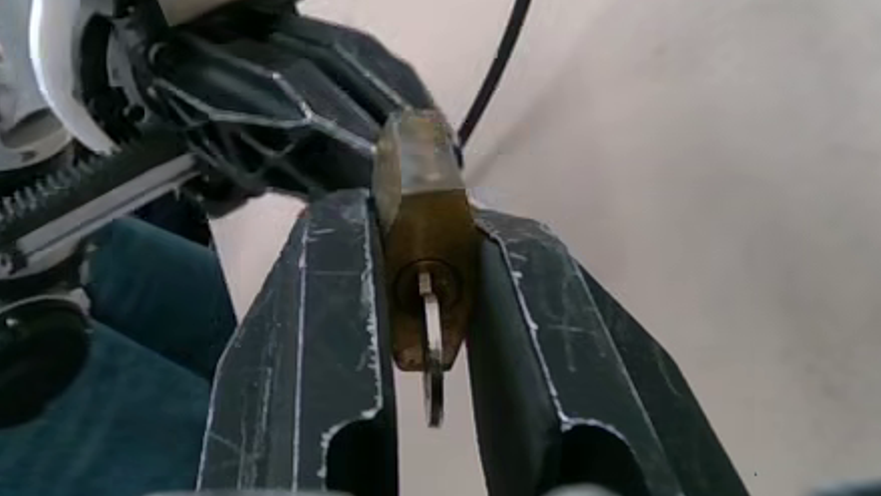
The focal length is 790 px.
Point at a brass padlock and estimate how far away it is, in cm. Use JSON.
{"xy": [424, 262], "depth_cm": 8.9}
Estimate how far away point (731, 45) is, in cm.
24.9
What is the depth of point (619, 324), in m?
0.073
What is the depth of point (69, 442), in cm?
54.8
